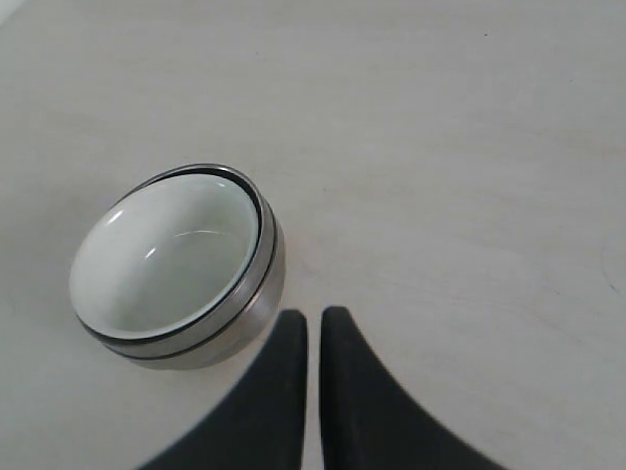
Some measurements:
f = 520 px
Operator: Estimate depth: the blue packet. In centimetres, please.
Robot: No blue packet in view, so I can't say.
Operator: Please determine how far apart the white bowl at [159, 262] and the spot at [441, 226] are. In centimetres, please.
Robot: I get 20.6 cm.
